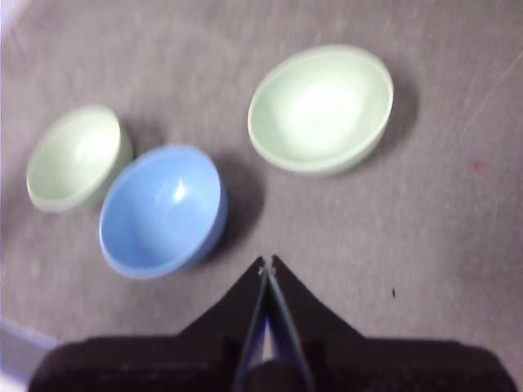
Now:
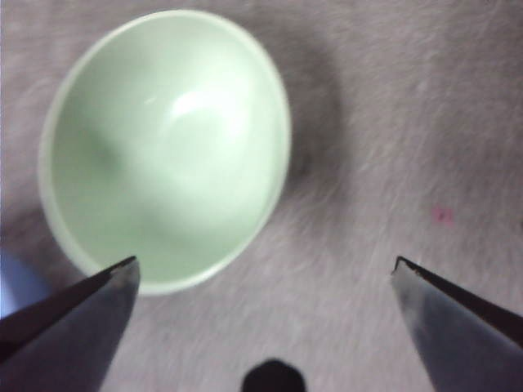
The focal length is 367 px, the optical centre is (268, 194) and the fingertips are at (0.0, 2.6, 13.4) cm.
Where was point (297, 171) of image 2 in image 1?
[386, 141]
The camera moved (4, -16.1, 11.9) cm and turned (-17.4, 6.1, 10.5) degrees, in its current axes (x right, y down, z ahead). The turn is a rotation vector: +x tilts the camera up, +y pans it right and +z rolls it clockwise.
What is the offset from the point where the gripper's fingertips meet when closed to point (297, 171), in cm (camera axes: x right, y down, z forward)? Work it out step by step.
In image 1: (386, 141)
Lens distortion: small
With the camera's turn undone = (386, 141) rotated by (17.4, -6.1, -10.5) degrees = (331, 2)
Disparity in y = 2 − 171 = -169 px
Pixels from centre = 2 − 194 = -192 px
Depth = (focal length × move down − pixels from centre × move ahead) / disparity = (367 × (-16.1) − (-192) × 11.9) / (-169) = (-5908.7 − (-2284.8)) / (-169) = -3623.9 / (-169) = 21.4 cm
Right of the camera = (x − centre x) × depth / focal length = (297 − 268) × 21.4 / 367 = 1.7 cm
Down from the camera = (y − centre y) × depth / focal length = (171 − 194) × 21.4 / 367 = -1.3 cm
Offset = (right, down, depth) − fingertips = (1.7, -1.3, 21.4) − (0.0, 2.6, 13.4) = (1.7, -3.9, 8.0) cm
Between the fingers? no
